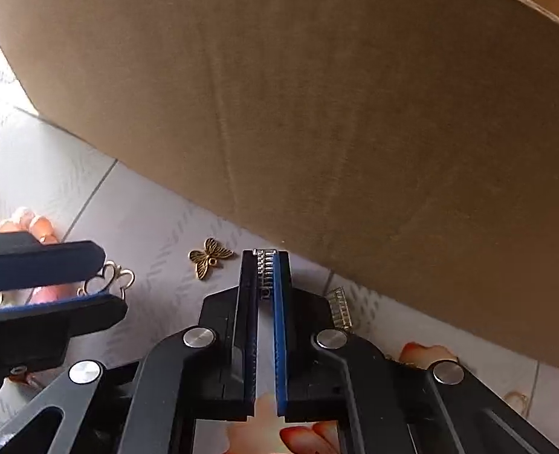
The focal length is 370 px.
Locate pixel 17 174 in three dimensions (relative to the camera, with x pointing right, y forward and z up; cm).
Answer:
(-9.9, 11.5, 1.7)

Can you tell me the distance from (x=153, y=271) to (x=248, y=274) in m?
0.030

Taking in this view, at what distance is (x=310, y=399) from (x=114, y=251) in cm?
7.4

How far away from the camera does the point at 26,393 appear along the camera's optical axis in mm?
93

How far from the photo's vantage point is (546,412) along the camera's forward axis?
0.097m

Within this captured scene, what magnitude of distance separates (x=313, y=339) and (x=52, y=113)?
12.3 cm

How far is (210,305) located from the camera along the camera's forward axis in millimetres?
96

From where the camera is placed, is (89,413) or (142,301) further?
(142,301)

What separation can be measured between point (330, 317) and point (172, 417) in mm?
48

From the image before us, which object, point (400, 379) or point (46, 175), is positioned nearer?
point (400, 379)

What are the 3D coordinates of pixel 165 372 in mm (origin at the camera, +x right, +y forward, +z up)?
(-23, 70, -31)

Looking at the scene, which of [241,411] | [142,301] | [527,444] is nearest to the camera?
[527,444]

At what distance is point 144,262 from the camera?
0.109 meters

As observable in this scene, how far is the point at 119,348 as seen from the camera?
0.331 feet

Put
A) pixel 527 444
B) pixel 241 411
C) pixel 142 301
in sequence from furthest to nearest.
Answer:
pixel 142 301 → pixel 241 411 → pixel 527 444

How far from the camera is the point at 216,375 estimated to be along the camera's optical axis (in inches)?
2.99

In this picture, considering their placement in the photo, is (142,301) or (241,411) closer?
(241,411)

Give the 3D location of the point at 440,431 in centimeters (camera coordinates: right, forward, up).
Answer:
(3.2, 6.1, -4.1)

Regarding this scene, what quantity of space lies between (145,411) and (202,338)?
0.024 meters

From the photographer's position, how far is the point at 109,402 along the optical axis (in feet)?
0.219

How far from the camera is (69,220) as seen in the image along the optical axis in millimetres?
109

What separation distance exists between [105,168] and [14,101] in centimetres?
6.7

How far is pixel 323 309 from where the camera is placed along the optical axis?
95mm
